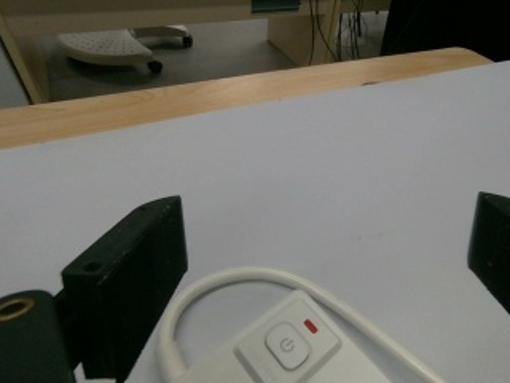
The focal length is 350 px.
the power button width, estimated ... 18 millimetres.
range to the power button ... 141 millimetres.
